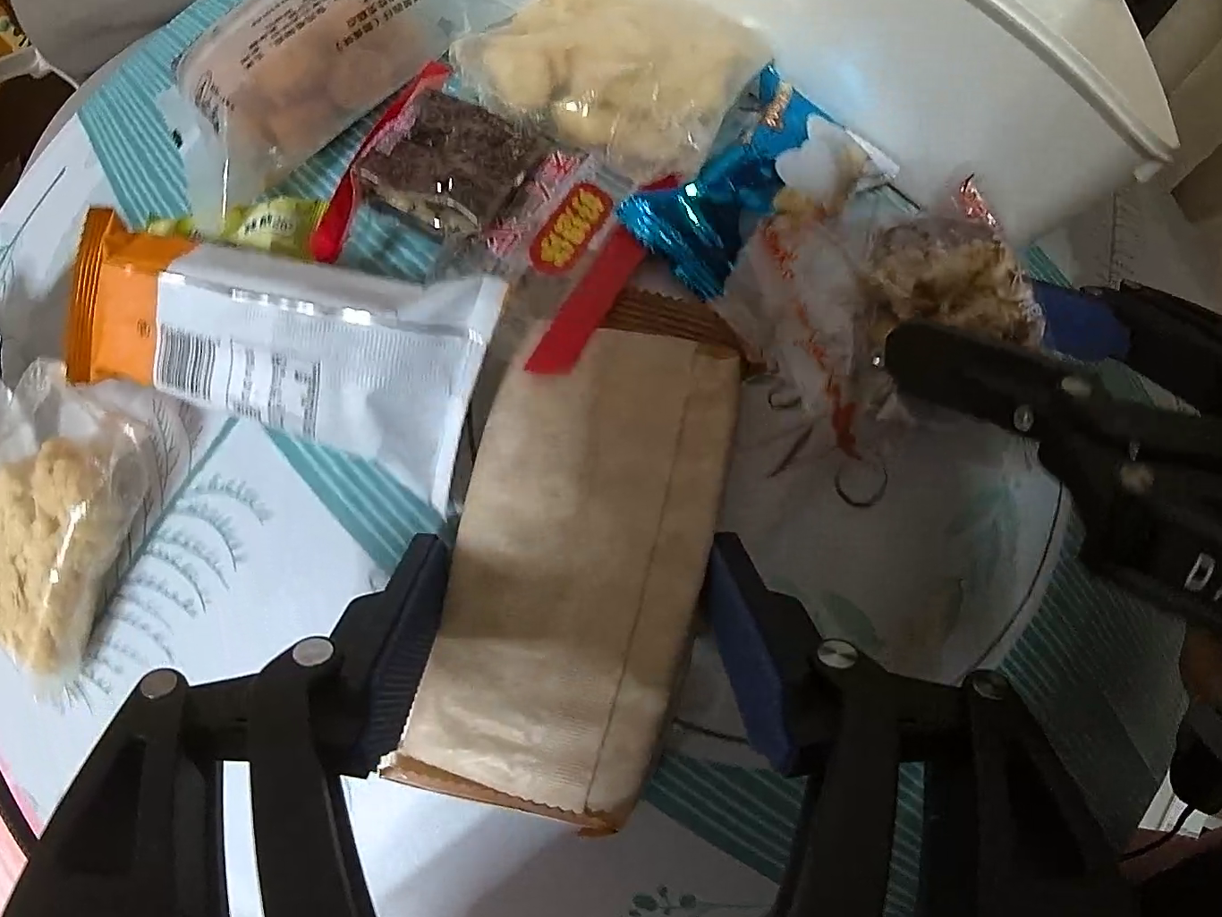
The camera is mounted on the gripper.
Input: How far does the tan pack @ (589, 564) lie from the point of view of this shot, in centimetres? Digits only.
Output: 10.8
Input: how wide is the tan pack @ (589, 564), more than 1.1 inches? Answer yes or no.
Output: Yes
